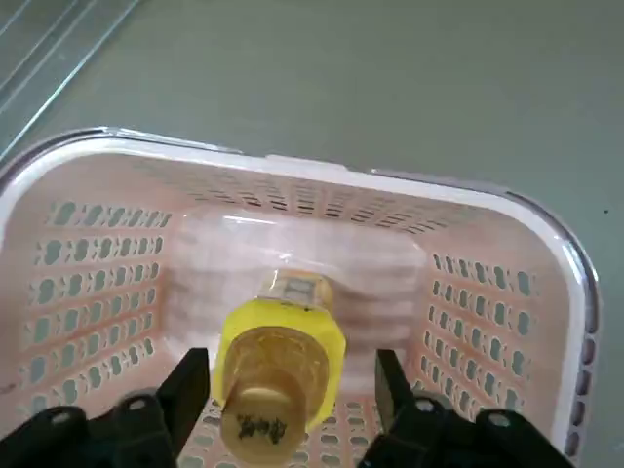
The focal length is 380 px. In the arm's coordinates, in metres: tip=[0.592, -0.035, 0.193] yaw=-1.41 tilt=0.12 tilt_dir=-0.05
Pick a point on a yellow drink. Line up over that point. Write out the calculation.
Yellow drink: pixel (281, 366)
Where the gripper would land: (293, 362)
Error right in the picture ≈ -0.005 m
Error up in the picture ≈ 0.002 m
Picture right, in the arm's axes = (cos(yaw), sin(yaw)) = (cos(-1.41), sin(-1.41)) = (0.160, -0.987)
Picture up, in the arm's axes = (-sin(yaw), cos(yaw)) = (0.987, 0.160)
Move = error right * picture right + error up * picture up = -0.005 * (0.160, -0.987) + 0.002 * (0.987, 0.160) = (0.001, 0.005) m
Goal = tip + move = (0.592, -0.035) + (0.001, 0.005) = (0.593, -0.030) m
Distance to move = sqrt(0.001^2 + 0.005^2) = 0.005 m
Lined up already (within 0.02 m)? 0.005 < 0.02, so yes
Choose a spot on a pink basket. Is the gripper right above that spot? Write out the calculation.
Pink basket: pixel (507, 209)
Where the gripper would land: (293, 362)
Error right in the picture ≈ 0.100 m
Error up in the picture ≈ 0.065 m
Picture right, in the arm's axes = (cos(yaw), sin(yaw)) = (cos(-1.41), sin(-1.41)) = (0.160, -0.987)
Picture up, in the arm's axes = (-sin(yaw), cos(yaw)) = (0.987, 0.160)
Move = error right * picture right + error up * picture up = 0.100 * (0.160, -0.987) + 0.065 * (0.987, 0.160) = (0.080, -0.088) m
Goal = tip + move = (0.592, -0.035) + (0.080, -0.088) = (0.672, -0.123) m
Distance to move = sqrt(0.080^2 + (-0.088)^2) = 0.119 m
Lined up (within 0.02 m)? 0.119 >= 0.02, so no
